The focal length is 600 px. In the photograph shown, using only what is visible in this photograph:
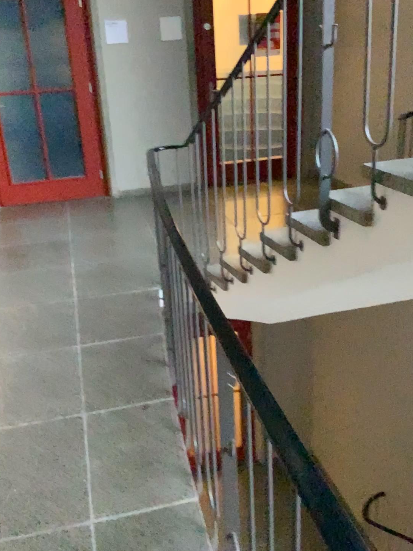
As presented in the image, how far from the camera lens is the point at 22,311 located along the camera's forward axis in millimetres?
3821

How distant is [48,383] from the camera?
301 centimetres

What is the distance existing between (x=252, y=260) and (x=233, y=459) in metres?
1.75

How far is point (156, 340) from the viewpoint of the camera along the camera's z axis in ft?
11.2

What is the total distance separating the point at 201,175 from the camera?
3.55m

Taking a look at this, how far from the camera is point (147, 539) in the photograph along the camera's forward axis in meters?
2.01

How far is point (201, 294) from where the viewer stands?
204cm

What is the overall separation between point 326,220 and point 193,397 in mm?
866

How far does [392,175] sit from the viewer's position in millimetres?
1918

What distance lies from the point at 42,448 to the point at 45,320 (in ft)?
4.26

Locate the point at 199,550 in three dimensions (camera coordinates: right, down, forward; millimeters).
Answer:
(-25, 894, 1957)

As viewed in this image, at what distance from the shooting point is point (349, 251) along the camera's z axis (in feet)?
7.70

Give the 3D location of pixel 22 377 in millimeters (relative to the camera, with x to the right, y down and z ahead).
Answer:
(-935, 517, 3069)

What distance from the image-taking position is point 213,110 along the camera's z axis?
324 cm

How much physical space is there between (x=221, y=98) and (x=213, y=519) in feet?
6.81

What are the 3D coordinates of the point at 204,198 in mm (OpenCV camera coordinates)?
(-12, -469, 3669)

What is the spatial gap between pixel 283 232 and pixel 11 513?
1653 mm

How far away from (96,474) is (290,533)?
125 centimetres
